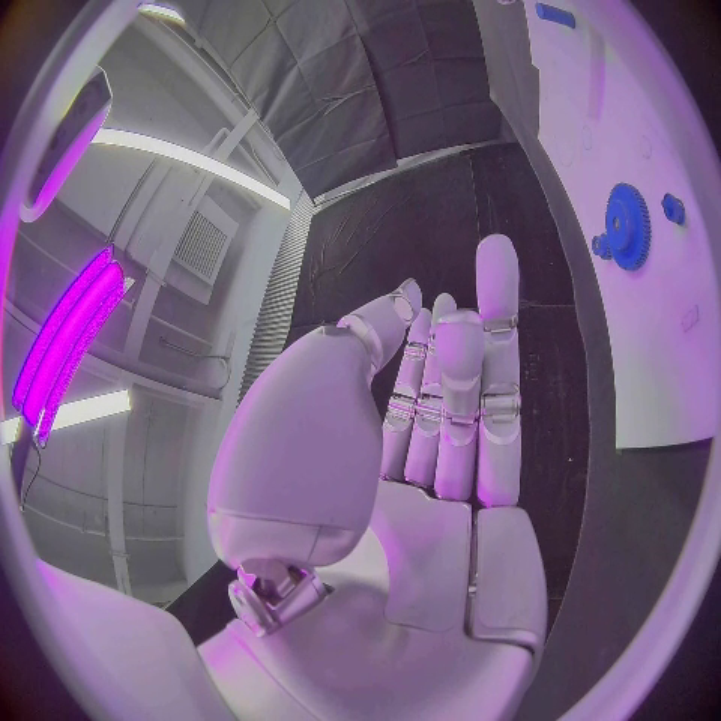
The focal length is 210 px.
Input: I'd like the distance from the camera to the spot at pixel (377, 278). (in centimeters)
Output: 91.5
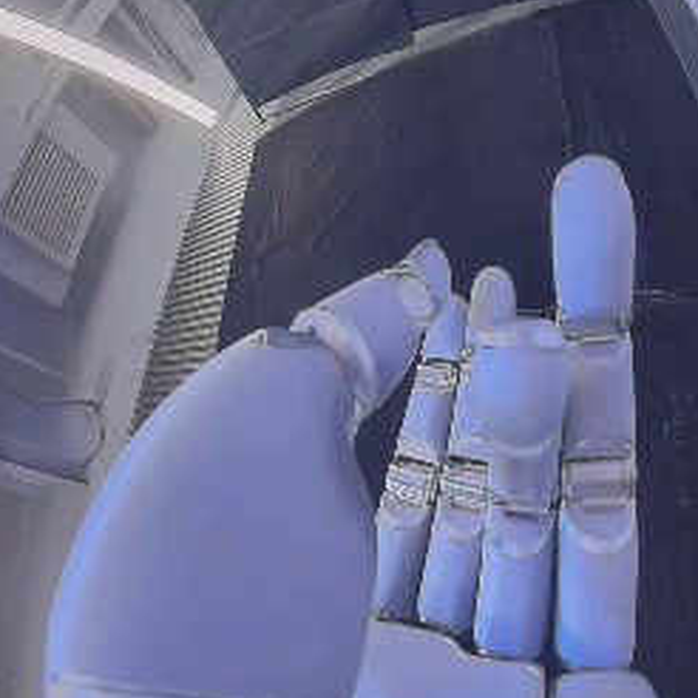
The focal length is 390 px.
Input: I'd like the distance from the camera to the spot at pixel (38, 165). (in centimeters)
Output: 150.3
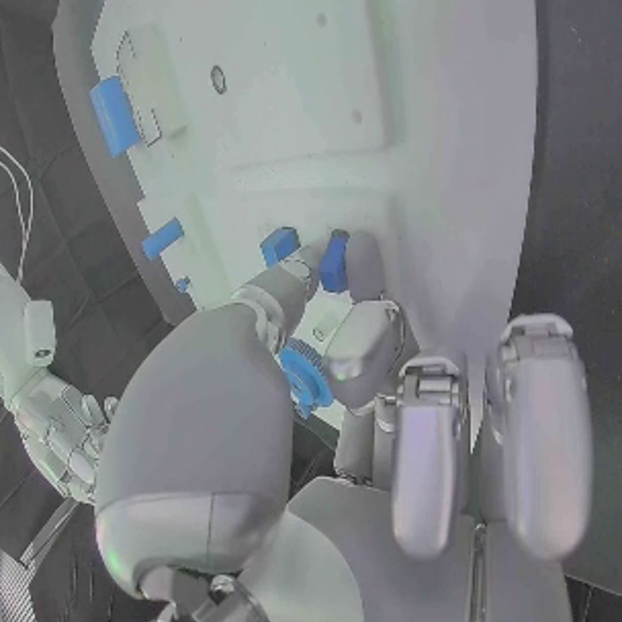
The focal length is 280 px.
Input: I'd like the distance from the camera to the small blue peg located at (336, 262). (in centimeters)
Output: 12.1
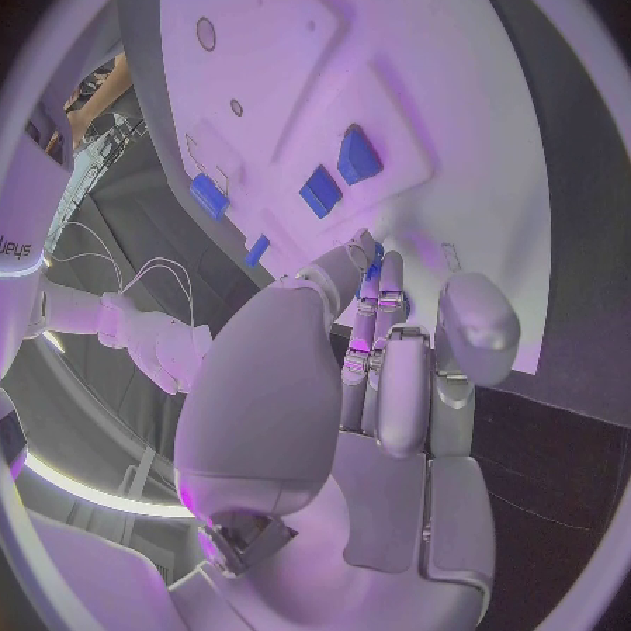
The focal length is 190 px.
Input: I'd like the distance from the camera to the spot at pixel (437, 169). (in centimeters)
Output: 7.1
